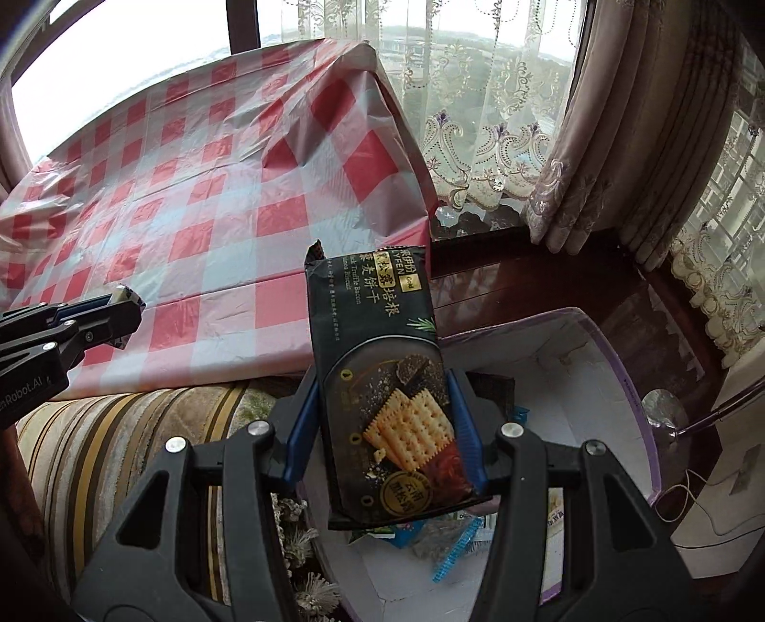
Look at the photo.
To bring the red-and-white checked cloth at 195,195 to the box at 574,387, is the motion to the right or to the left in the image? Right
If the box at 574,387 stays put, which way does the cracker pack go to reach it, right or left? Right
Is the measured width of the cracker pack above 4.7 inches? No
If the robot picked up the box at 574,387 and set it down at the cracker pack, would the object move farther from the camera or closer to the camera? Closer
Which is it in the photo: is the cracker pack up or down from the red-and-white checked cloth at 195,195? Down
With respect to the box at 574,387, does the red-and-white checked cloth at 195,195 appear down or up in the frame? Up
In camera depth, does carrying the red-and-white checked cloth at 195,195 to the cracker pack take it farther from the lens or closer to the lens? Closer
